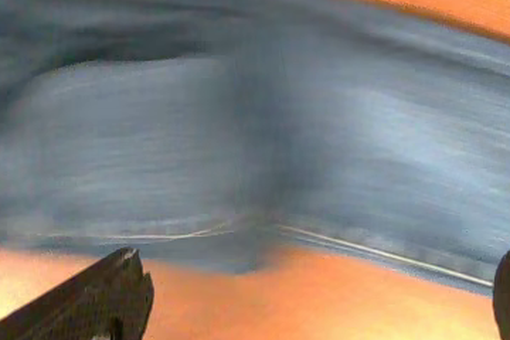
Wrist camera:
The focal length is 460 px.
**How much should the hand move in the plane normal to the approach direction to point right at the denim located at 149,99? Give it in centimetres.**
11.6 centimetres to the left / 5.3 centimetres down

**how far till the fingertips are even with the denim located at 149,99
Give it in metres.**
Approx. 0.208 metres

